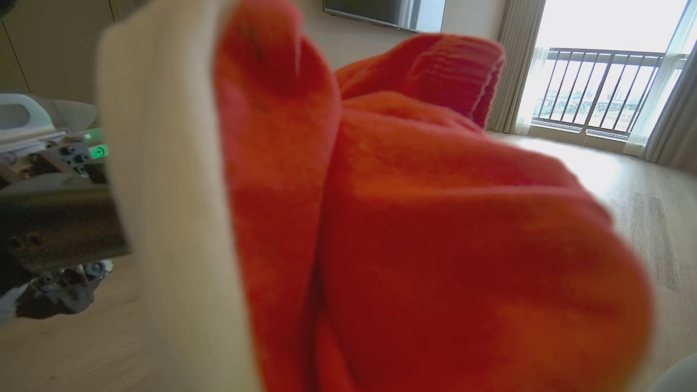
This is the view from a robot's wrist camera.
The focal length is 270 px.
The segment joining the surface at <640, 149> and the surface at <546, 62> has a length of 1.27 metres.
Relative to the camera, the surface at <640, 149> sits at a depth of 2.48 metres.
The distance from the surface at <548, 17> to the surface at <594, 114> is 1.12 metres.
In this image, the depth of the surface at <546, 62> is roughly 2.92 metres.
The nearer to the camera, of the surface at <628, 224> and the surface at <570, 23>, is the surface at <628, 224>.
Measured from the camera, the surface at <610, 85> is 2.63 metres away.
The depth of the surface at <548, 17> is 2.71 metres.
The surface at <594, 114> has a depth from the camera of 2.78 metres.
